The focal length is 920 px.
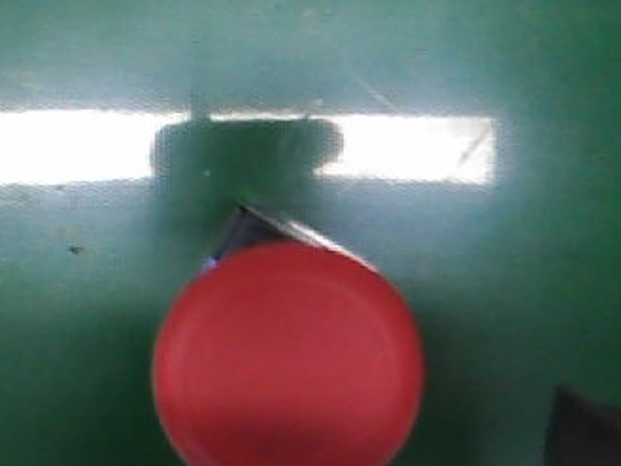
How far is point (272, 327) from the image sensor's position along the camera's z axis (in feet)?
0.39

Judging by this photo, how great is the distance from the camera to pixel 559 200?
202 millimetres

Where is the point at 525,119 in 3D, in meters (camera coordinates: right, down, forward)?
(0.045, -0.024, 0.200)

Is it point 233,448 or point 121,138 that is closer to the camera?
point 233,448

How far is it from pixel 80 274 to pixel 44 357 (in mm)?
20

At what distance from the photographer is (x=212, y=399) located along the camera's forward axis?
0.12 meters

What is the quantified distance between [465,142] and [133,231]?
74 mm

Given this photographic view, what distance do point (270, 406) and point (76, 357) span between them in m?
0.10

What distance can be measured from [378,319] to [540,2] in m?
0.10

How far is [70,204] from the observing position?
0.653 feet

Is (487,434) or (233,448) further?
(487,434)

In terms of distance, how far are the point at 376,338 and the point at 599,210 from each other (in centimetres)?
10.0

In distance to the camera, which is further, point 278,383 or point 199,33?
point 199,33

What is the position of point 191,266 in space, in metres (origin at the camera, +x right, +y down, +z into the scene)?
(-0.026, 0.007, 0.201)

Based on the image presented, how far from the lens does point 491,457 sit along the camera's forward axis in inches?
8.12

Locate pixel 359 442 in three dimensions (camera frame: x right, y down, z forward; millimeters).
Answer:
(6, 27, 120)

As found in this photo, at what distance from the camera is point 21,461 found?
0.20 meters

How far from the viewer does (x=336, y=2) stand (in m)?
0.20

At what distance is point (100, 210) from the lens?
0.654ft

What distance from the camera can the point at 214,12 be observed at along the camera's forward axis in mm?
196
